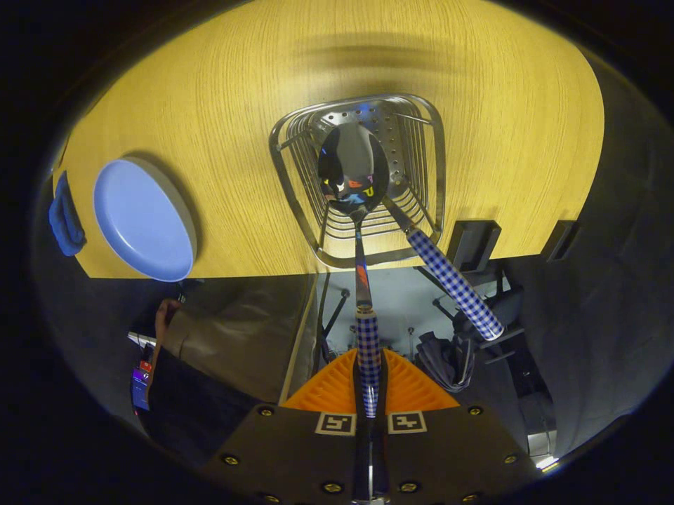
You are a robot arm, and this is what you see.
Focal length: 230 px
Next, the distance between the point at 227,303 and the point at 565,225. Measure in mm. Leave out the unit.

576

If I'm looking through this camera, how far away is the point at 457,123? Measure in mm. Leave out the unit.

164

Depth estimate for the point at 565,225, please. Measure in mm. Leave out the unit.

200

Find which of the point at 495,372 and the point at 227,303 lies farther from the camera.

point at 495,372

